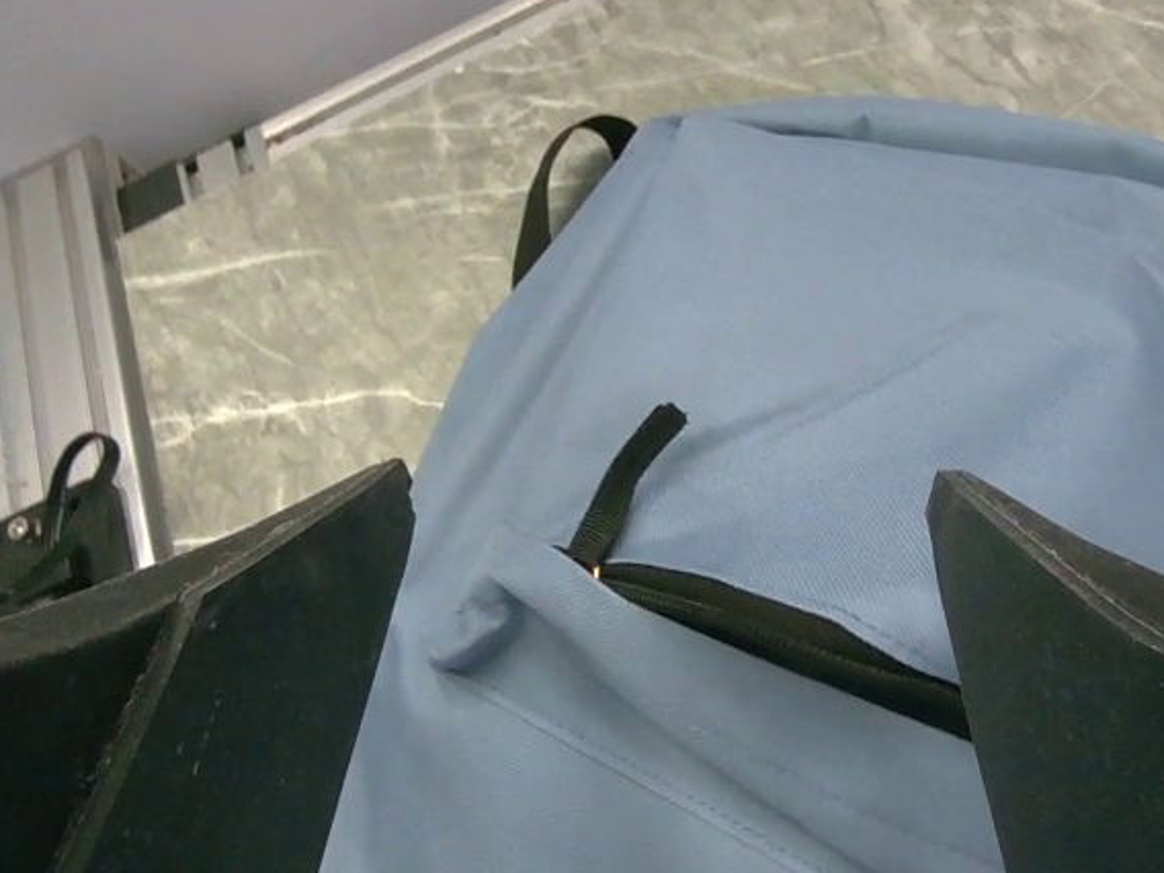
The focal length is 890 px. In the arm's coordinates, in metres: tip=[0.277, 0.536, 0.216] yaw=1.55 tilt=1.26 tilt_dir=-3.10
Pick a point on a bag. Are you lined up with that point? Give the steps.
Bag: pixel (904, 289)
Where the gripper would land if lowered straight down: (732, 563)
Offset right in the image ≈ 0.046 m
Offset up in the image ≈ 0.076 m
Image right, in the arm's axes = (cos(yaw), sin(yaw)) = (cos(1.55), sin(1.55)) = (0.021, 1.000)
Image up, in the arm's axes = (-sin(yaw), cos(yaw)) = (-1.000, 0.021)
Move = offset right · image right + offset up · image up = 0.046 · (0.021, 1.000) + 0.076 · (-1.000, 0.021) = (-0.075, 0.048) m
New position = tip + move = (0.277, 0.536) + (-0.075, 0.048) = (0.202, 0.584) m
Length of the move = √((-0.075)² + 0.048²) = 0.089 m
Lined up (within 0.02 m)? 0.089 ≥ 0.02, so no
